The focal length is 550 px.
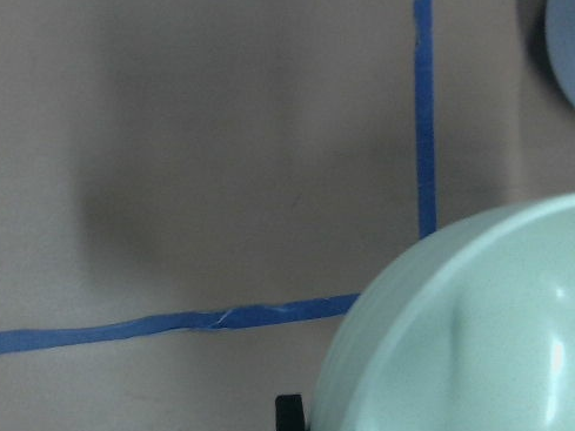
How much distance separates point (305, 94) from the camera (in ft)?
0.856

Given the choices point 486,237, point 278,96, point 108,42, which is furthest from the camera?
point 278,96

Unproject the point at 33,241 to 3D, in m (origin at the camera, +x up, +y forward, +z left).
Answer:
(-0.011, 0.233, 0.111)

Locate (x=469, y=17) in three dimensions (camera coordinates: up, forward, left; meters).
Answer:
(0.099, 0.279, -0.091)

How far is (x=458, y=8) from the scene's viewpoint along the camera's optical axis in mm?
277

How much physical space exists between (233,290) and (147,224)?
0.166ft

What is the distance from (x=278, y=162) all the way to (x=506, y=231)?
143 mm

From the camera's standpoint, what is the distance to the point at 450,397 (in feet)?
0.573

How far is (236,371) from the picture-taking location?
260 millimetres

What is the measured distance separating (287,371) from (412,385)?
10.6 cm

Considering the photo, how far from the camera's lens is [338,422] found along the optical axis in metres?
0.124

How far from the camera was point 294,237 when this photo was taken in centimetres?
26.4

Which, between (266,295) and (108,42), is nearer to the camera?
(108,42)

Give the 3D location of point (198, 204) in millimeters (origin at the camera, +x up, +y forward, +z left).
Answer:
(5, 251, 41)

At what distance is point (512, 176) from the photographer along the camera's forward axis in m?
0.293

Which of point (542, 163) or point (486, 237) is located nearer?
point (486, 237)

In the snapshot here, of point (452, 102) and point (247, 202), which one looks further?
point (452, 102)

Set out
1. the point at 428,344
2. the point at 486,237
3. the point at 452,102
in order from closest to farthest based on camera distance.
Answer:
the point at 486,237, the point at 428,344, the point at 452,102

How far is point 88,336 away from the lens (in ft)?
0.792

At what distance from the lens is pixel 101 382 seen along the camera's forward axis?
0.801ft

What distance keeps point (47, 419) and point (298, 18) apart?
0.711ft

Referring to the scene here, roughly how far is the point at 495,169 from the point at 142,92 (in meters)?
0.182

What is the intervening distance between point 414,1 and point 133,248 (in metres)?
0.180
